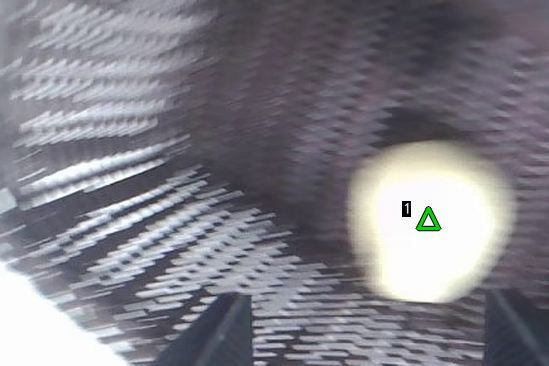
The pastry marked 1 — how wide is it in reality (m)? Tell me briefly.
About 0.068 m, judging by the image.
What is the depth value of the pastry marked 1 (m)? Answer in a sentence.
I'd estimate 0.261 m.
